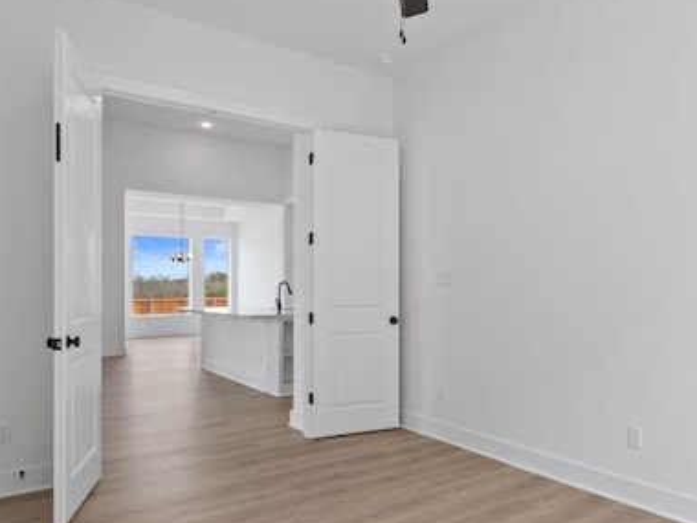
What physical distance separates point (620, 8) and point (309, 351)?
316cm

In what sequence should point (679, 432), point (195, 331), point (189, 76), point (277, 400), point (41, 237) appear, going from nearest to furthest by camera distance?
point (679, 432)
point (41, 237)
point (189, 76)
point (277, 400)
point (195, 331)

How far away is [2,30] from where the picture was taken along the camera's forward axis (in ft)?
11.0

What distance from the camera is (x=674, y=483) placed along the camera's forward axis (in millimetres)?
2789

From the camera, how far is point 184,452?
3907 millimetres

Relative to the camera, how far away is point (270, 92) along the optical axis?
4.37m

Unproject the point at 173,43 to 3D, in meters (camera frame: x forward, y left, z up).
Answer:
(3.95, 1.23, 1.52)

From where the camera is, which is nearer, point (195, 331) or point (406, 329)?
point (406, 329)

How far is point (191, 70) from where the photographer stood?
158 inches

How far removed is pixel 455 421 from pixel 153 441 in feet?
7.74

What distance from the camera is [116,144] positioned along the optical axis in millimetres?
7772

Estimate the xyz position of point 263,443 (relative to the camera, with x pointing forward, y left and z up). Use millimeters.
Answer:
(4169, 662, -1422)

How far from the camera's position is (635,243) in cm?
306

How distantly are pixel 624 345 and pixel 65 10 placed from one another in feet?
13.1

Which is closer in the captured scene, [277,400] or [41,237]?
[41,237]

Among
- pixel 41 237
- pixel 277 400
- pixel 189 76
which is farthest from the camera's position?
pixel 277 400

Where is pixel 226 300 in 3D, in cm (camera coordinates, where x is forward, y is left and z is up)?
(1352, 302, -99)

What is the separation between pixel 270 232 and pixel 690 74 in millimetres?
10032

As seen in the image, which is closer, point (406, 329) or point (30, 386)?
point (30, 386)

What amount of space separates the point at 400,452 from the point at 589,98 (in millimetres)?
2721

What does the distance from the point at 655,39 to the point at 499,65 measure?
3.77 feet

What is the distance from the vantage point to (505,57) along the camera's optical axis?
155 inches

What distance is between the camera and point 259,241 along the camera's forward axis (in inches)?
498
